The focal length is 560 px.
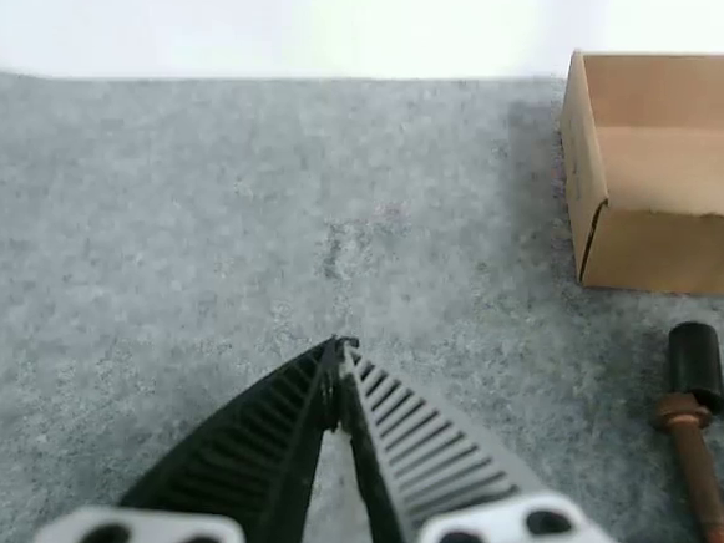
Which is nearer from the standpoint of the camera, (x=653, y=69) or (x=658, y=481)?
(x=658, y=481)

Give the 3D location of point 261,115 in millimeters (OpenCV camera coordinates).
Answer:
(-76, -118, 423)

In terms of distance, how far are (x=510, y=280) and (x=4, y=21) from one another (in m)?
0.473

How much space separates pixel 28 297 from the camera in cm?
30.2

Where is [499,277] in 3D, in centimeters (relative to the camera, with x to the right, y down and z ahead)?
(6.9, 0.3, 28.0)

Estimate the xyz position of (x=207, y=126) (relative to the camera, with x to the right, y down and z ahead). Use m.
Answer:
(-0.115, -0.108, 0.418)

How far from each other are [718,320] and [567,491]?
11.2cm

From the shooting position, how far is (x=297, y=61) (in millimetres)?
453

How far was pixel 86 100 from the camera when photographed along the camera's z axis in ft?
1.530

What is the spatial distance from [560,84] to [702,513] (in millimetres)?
322

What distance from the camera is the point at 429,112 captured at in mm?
402

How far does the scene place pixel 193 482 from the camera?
8.7 centimetres

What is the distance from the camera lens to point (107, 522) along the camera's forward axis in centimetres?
7.4

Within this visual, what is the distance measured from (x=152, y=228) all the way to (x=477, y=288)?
19.4 cm

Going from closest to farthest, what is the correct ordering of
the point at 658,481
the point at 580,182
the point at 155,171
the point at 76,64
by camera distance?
the point at 658,481, the point at 580,182, the point at 155,171, the point at 76,64

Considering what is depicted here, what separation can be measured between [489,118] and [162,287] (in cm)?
24.3

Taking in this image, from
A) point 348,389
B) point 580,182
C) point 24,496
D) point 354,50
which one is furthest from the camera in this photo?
point 354,50

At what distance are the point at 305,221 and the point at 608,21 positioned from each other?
0.262 metres

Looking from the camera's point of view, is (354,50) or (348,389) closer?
(348,389)

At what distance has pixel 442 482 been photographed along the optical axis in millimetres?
86

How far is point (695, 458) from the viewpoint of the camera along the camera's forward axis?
19.5 cm

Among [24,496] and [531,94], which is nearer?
[24,496]

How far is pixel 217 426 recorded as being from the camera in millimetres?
101
